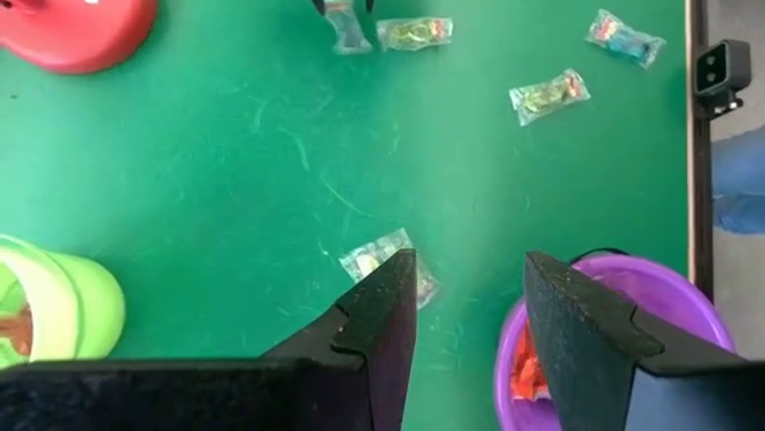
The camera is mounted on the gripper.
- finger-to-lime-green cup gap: 34.9 cm
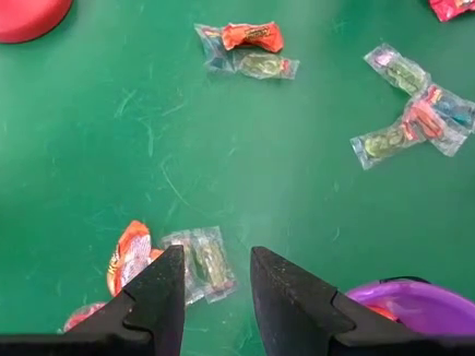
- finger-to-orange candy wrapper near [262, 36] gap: 38.0 cm
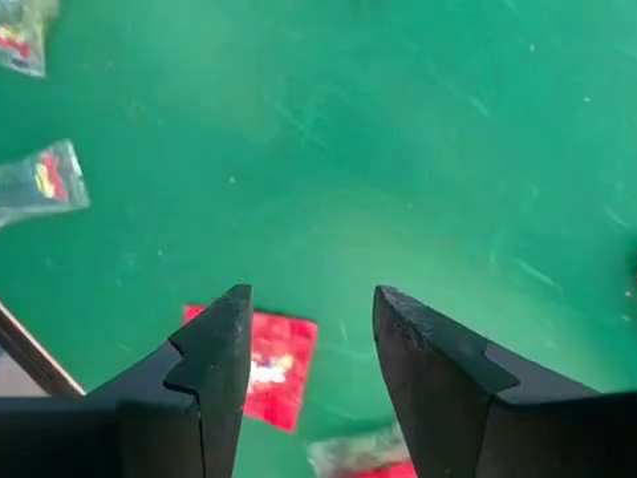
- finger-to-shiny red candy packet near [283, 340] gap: 16.2 cm
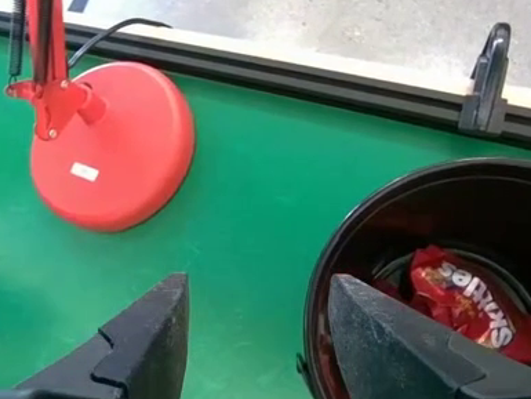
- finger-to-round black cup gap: 17.6 cm
